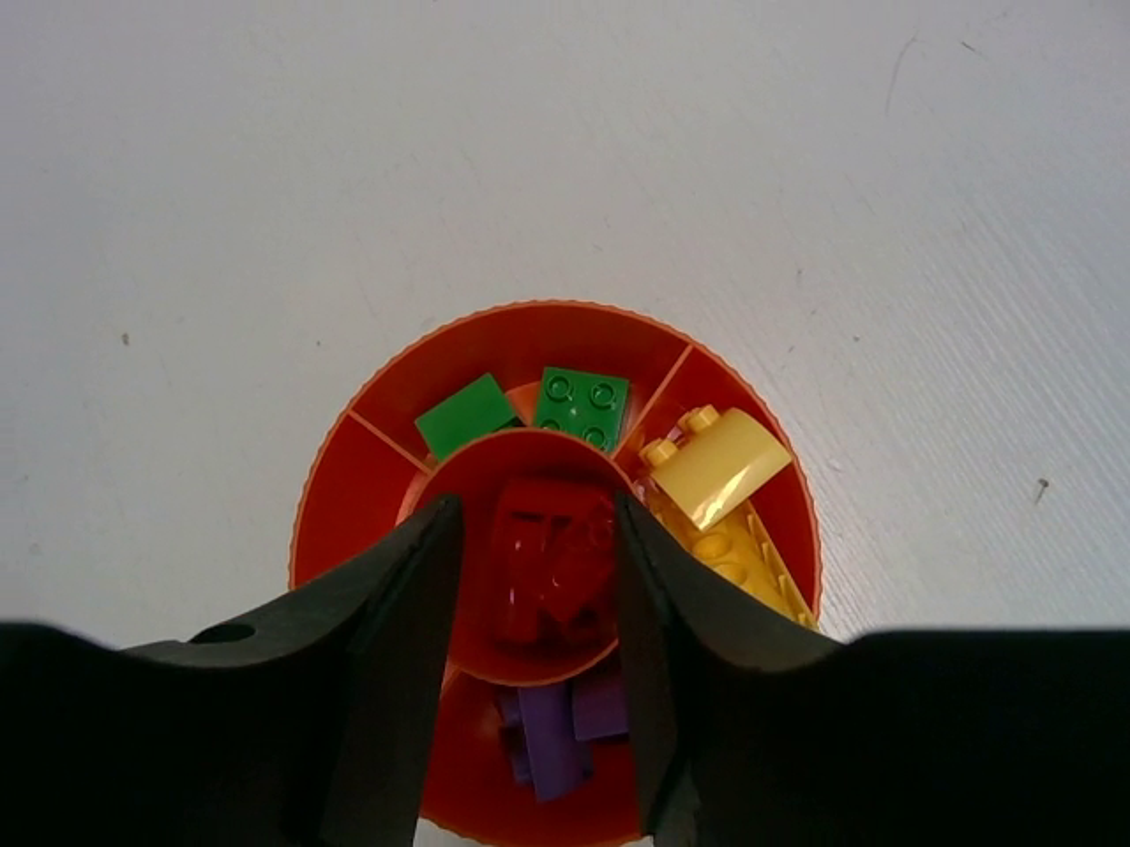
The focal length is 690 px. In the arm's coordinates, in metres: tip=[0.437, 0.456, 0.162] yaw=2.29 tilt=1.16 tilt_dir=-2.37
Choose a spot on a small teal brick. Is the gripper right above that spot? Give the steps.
Small teal brick: at (583, 404)
Where the gripper would land: (560, 533)
Error right in the image ≈ 0.002 m
Error up in the image ≈ 0.051 m
Image right, in the arm's axes = (cos(yaw), sin(yaw)) = (cos(2.29), sin(2.29)) = (-0.659, 0.752)
Image up, in the arm's axes = (-sin(yaw), cos(yaw)) = (-0.752, -0.659)
Move = error right * image right + error up * image up = 0.002 * (-0.659, 0.752) + 0.051 * (-0.752, -0.659) = (-0.040, -0.032) m
New position = tip + move = (0.437, 0.456) + (-0.040, -0.032) = (0.397, 0.424) m
Distance to move = sqrt((-0.040)^2 + (-0.032)^2) = 0.051 m
Lined up (within 0.02 m)? 0.051 >= 0.02, so no
